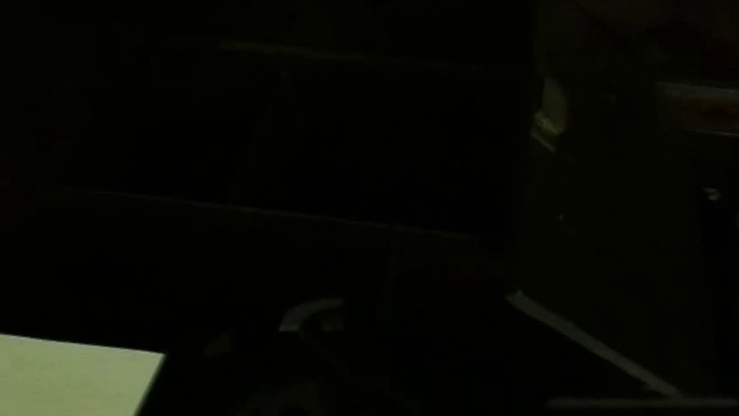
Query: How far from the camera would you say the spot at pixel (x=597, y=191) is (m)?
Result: 0.310 m
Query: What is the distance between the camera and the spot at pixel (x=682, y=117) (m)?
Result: 0.425 m
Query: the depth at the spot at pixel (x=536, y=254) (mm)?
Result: 260 mm
